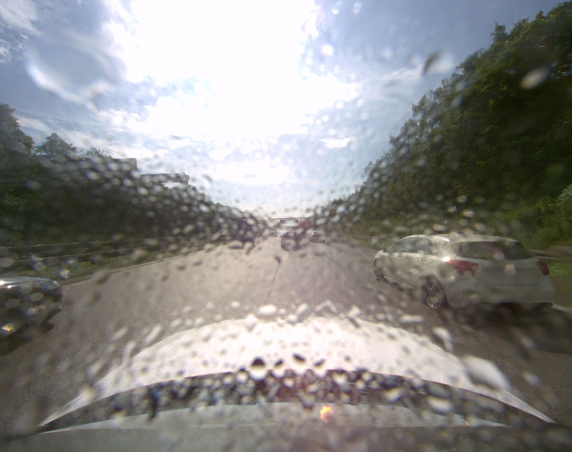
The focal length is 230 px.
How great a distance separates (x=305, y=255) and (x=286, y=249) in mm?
4158

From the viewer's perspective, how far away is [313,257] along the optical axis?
12890 mm

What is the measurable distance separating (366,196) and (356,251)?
37.5 m

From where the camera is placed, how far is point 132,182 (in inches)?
820

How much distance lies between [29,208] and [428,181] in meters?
53.5

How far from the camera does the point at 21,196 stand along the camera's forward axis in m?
30.3

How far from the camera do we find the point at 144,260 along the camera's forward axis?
11.9 m

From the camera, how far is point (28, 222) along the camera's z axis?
3255 cm

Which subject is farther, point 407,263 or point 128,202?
point 128,202

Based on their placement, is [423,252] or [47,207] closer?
[423,252]

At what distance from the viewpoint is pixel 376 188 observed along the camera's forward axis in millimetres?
41203

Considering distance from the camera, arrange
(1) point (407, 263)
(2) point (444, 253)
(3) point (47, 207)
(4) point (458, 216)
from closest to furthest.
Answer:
(2) point (444, 253) → (1) point (407, 263) → (4) point (458, 216) → (3) point (47, 207)

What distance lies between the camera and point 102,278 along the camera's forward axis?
7635 mm

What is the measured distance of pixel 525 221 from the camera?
40.2 ft

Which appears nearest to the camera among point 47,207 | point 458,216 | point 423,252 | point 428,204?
point 423,252

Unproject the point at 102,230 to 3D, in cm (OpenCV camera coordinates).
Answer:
(-3426, 81, 4333)

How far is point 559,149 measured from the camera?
13473 mm

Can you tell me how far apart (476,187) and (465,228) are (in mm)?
3968

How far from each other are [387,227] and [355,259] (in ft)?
69.6

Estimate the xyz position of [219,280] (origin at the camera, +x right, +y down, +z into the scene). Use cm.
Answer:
(-205, 167, 712)

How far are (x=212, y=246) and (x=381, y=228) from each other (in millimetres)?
22046

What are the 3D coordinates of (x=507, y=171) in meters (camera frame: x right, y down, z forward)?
(16.33, -3.93, 16.99)

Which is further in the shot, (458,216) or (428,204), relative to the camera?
(428,204)
